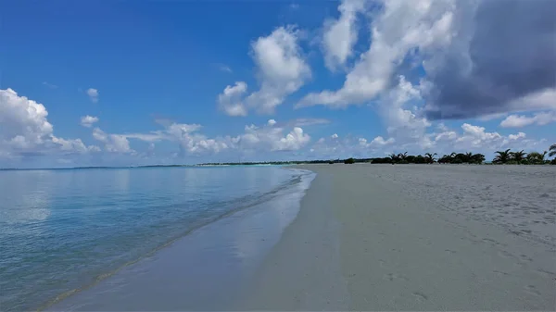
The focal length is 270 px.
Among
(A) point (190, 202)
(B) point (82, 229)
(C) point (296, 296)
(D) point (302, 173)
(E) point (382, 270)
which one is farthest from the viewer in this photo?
(D) point (302, 173)

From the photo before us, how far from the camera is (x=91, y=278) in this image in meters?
6.60

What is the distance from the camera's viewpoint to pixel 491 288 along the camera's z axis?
189 inches

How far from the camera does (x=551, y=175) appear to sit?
28.5m

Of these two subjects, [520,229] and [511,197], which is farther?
[511,197]

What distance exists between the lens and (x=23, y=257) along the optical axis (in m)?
8.23

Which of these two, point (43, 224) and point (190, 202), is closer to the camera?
point (43, 224)

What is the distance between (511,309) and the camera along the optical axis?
13.6 feet

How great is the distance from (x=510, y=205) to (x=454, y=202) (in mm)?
2204

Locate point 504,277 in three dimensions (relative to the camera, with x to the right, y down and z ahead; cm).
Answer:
(436, 234, 525)

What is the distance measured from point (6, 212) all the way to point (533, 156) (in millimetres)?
98053

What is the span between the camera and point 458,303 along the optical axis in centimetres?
438

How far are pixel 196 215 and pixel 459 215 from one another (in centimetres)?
1244

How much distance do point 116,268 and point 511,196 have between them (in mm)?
18485

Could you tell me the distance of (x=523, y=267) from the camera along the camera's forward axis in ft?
18.7

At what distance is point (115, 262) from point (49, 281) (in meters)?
1.51

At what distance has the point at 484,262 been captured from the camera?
6.04m

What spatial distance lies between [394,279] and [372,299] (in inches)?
39.8

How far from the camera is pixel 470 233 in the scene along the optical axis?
328 inches

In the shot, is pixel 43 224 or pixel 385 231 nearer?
pixel 385 231

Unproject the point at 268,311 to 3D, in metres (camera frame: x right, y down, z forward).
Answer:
(-0.16, 2.57, 4.50)

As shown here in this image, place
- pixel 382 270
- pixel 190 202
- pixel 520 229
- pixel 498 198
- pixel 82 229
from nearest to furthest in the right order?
1. pixel 382 270
2. pixel 520 229
3. pixel 82 229
4. pixel 498 198
5. pixel 190 202

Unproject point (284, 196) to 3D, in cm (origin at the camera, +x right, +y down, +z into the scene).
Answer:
(47, 315, 2105)
